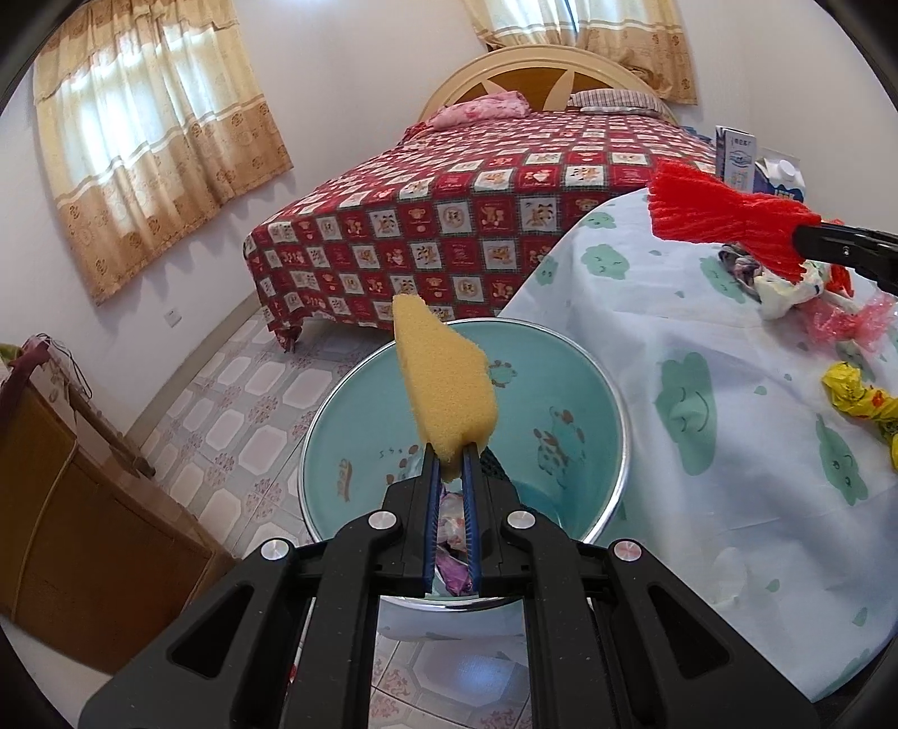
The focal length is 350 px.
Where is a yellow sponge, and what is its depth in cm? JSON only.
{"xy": [450, 391], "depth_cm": 12.6}
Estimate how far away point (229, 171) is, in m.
1.474
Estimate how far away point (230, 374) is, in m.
1.491
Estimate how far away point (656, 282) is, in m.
0.248
